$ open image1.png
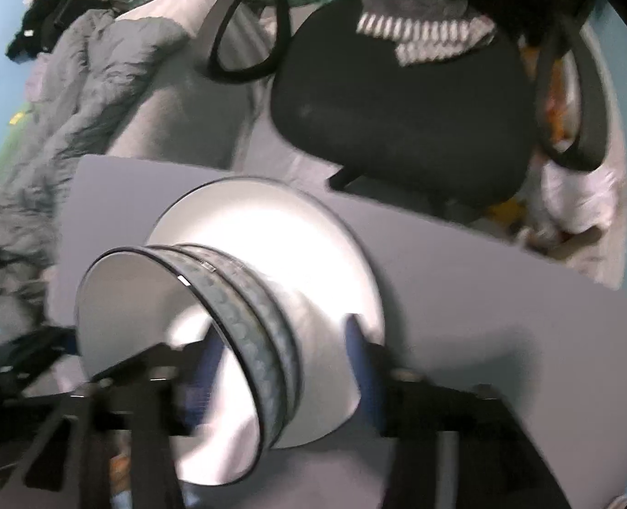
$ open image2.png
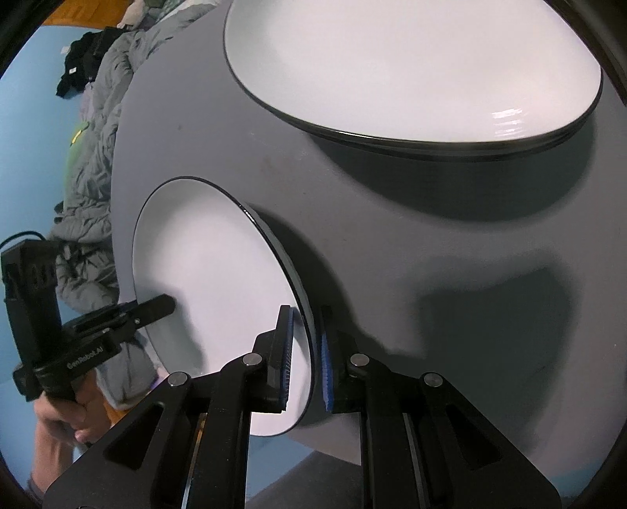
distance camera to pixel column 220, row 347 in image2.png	16 centimeters.
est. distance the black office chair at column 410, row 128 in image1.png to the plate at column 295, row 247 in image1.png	33 centimeters.
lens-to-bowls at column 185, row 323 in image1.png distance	14 centimeters.
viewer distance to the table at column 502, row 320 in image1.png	15 centimeters.
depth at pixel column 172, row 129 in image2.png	16 centimeters.
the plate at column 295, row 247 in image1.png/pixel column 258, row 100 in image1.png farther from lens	Pixel column 258, row 100 in image1.png.
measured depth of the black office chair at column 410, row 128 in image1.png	37 centimeters.
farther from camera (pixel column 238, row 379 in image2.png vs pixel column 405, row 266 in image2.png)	Pixel column 405, row 266 in image2.png.
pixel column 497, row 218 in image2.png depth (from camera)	7 centimeters.
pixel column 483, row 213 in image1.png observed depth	67 centimeters.
